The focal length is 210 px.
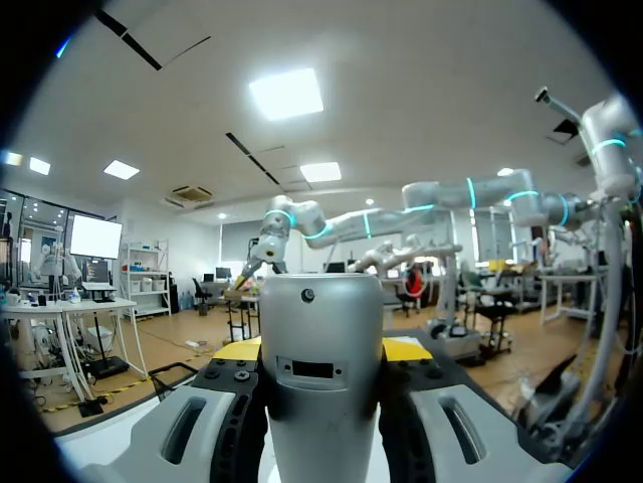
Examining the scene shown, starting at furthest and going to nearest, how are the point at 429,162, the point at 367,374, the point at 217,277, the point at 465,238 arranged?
the point at 217,277
the point at 465,238
the point at 429,162
the point at 367,374

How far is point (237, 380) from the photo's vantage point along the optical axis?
63mm

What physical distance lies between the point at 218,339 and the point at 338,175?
10.830 feet

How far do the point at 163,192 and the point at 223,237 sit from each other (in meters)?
2.431

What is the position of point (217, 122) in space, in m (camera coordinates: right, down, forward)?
(-1.198, -1.392, 1.813)

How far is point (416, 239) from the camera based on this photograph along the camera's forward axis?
156.6 cm

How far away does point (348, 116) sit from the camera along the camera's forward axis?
2.007 meters

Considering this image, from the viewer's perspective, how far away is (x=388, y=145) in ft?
8.511

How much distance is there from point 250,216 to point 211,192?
1599 millimetres

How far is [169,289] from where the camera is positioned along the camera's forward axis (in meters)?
3.931

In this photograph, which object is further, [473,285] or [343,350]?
[473,285]

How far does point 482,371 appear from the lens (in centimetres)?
132.0

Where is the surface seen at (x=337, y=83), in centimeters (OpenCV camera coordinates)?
(9.5, -150.2, 149.8)

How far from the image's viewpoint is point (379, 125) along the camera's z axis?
2.160 metres

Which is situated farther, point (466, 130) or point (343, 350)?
point (466, 130)

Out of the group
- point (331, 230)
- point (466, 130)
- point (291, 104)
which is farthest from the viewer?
point (466, 130)

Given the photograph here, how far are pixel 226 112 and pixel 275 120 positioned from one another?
560 millimetres

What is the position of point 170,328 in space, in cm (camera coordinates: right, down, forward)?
(-272.1, 138.6, 278.3)

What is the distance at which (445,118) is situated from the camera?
72.48 inches

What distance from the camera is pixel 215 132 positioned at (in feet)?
6.497

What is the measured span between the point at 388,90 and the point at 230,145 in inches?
78.47

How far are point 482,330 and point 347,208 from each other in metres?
4.008

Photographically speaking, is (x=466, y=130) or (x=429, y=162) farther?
(x=429, y=162)
